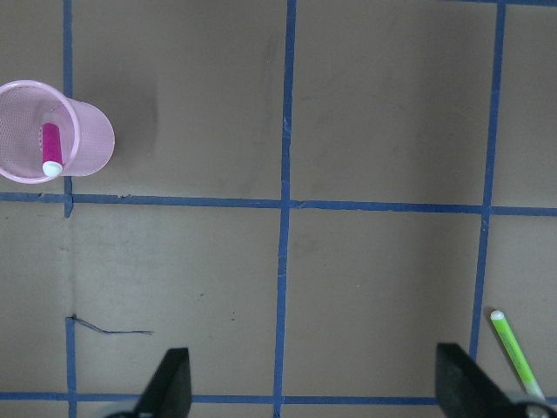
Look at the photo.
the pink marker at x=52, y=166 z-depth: 0.343 m.
